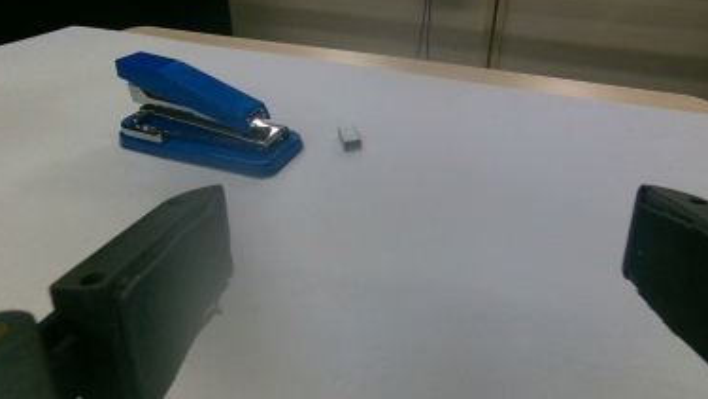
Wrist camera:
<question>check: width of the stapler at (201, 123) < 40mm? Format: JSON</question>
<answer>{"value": false}</answer>
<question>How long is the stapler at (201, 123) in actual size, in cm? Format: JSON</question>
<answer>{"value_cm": 13.1}</answer>
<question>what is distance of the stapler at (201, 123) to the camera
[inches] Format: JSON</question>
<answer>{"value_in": 11.1}</answer>
